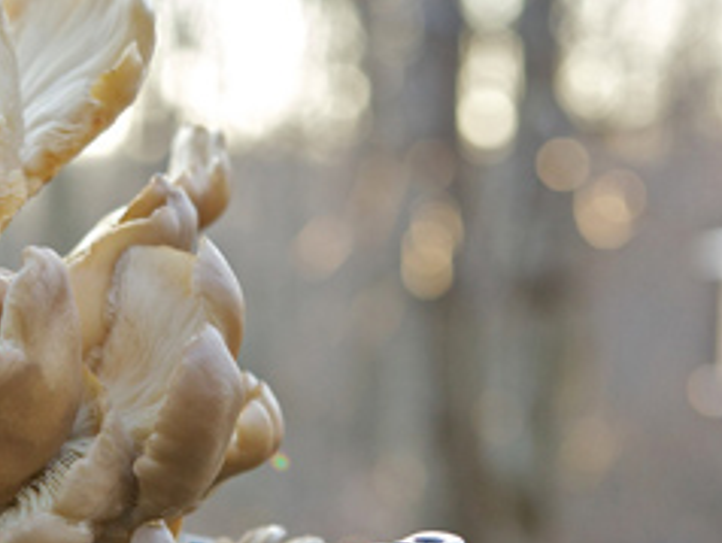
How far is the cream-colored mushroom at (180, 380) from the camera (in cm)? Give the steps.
Edge pixels: (130, 248), (190, 511)
Physical span: about 8.5 cm
Span in the image = sqrt((190 - 130)^2 + (511 - 248)^2) = 270 px
Focal length: about 1650 px
Depth = focal length * physical span / span in the image = 1650 * 8.5 / 270 = 51.9 cm
